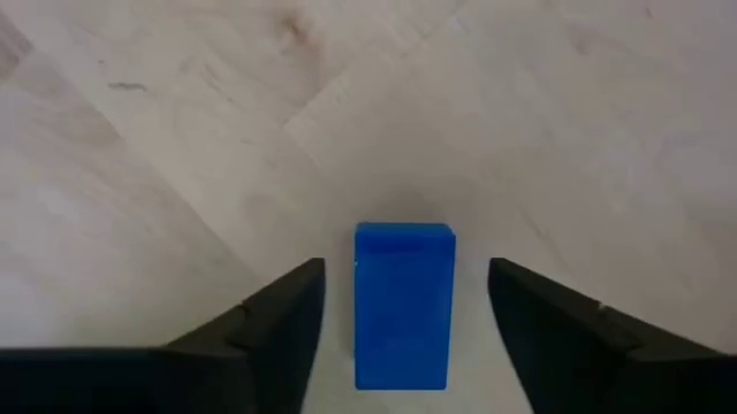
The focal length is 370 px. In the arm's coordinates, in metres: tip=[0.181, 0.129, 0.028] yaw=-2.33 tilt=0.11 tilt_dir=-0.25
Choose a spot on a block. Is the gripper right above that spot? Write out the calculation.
Block: at (405, 251)
Where the gripper would land: (404, 245)
Offset right in the picture ≈ 0.000 m
Offset up in the picture ≈ -0.003 m
Picture right, in the arm's axes = (cos(yaw), sin(yaw)) = (cos(-2.33), sin(-2.33)) = (-0.688, -0.725)
Picture up, in the arm's axes = (-sin(yaw), cos(yaw)) = (0.725, -0.688)
Move = offset right × picture right + offset up × picture up = 0.000 × (-0.688, -0.725) + (-0.003) × (0.725, -0.688) = (-0.002, 0.002) m
Goal = tip + move = (0.181, 0.129) + (-0.002, 0.002) = (0.179, 0.131) m
Length of the move = √((-0.002)² + 0.002²) = 0.003 m
Lined up (within 0.02 m)? 0.003 < 0.02, so yes
